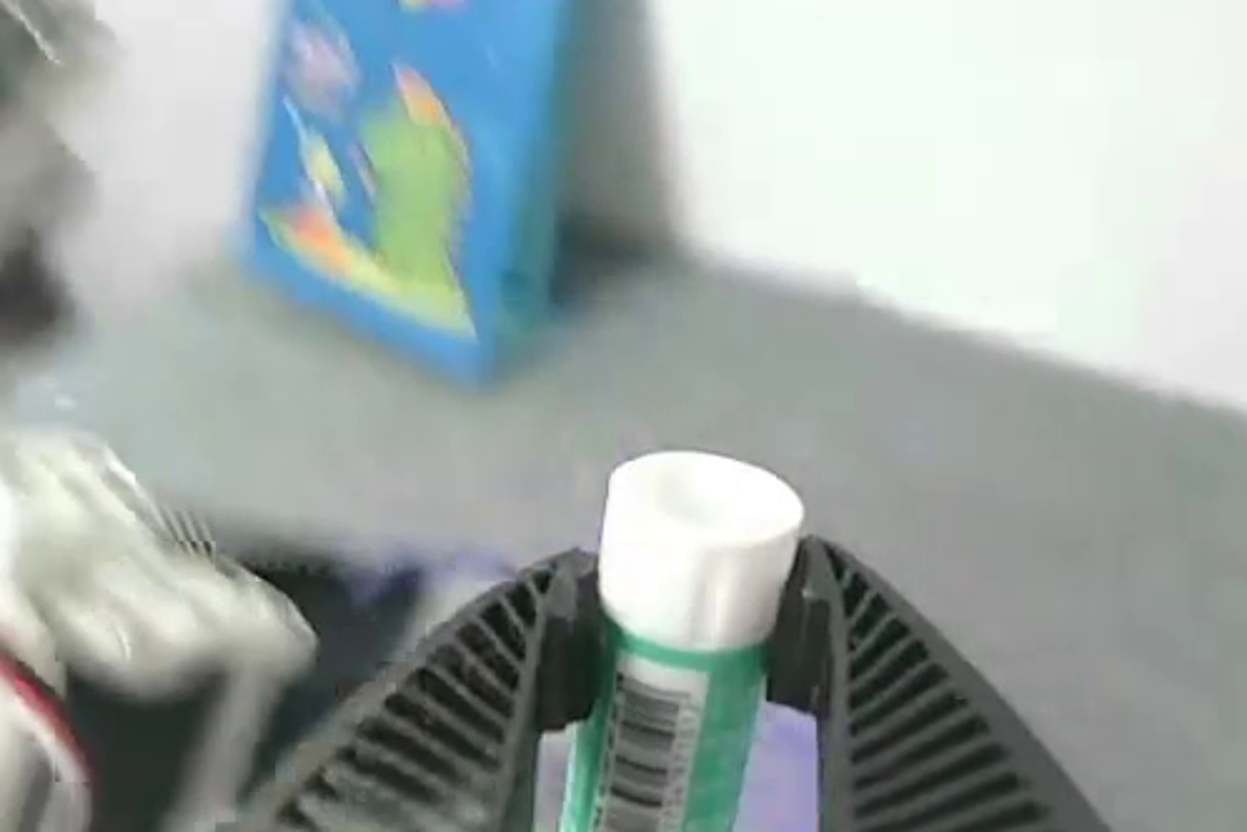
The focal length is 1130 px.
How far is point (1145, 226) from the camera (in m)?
0.487
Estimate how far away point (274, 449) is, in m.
0.554
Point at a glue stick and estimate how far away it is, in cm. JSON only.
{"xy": [699, 530], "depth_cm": 11.4}
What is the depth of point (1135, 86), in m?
0.455
